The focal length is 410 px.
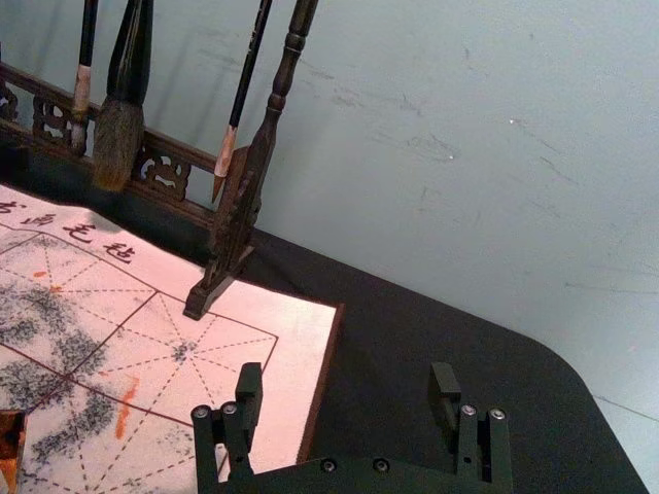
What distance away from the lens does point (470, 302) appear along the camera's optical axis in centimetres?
46.2

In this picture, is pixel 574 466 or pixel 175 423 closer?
pixel 175 423

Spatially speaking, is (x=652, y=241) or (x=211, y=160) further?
(x=652, y=241)

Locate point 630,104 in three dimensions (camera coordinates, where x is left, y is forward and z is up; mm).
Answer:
(-275, 363, 129)

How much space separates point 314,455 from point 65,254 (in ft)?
0.76

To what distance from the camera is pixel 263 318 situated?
1.075 feet

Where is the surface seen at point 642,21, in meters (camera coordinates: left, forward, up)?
(-0.264, 0.338, 0.190)

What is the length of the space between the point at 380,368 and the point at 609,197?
28.7cm

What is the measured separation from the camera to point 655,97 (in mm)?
358

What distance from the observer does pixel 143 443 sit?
21.3 cm

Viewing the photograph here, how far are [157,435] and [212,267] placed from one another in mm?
119

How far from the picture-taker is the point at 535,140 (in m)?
0.39

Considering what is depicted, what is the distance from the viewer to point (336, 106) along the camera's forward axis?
15.66 inches

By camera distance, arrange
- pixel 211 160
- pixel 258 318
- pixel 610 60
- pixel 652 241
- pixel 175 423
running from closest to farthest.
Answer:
pixel 175 423 → pixel 211 160 → pixel 258 318 → pixel 610 60 → pixel 652 241

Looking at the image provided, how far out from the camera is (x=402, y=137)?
15.78 inches

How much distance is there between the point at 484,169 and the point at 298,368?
0.876ft

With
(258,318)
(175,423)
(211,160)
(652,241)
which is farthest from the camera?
(652,241)

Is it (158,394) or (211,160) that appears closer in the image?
(158,394)

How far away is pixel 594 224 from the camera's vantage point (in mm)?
410

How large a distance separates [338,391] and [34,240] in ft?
0.83

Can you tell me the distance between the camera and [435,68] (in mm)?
373

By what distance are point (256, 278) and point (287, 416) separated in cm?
14.5

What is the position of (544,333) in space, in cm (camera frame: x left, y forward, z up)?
(-25.1, 46.5, -10.0)
